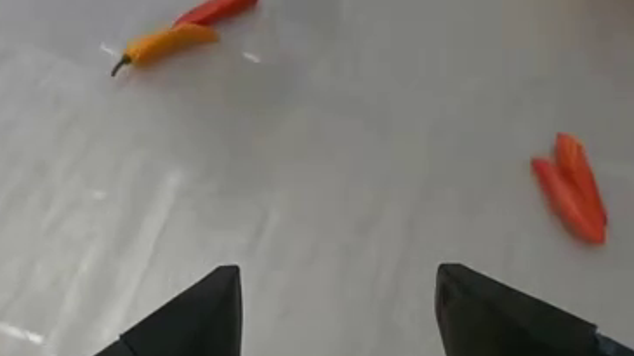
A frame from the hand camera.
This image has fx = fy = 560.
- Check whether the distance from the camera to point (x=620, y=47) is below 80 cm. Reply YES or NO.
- YES
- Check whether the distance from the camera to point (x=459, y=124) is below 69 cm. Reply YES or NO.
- YES
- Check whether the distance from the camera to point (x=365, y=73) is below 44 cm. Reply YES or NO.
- YES
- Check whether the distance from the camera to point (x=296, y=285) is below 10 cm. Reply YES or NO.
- NO
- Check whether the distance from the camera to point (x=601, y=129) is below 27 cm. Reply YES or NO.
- NO
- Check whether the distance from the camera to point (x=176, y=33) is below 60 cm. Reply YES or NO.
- YES
